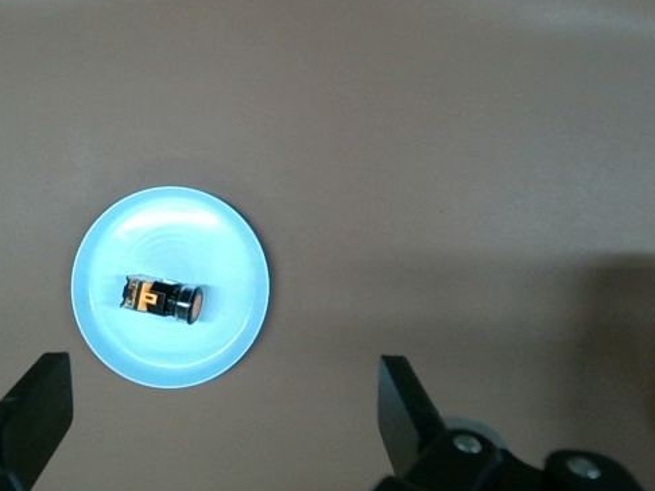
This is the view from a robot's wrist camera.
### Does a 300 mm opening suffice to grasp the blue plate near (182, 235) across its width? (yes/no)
yes

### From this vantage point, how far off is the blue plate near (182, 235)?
around 501 mm

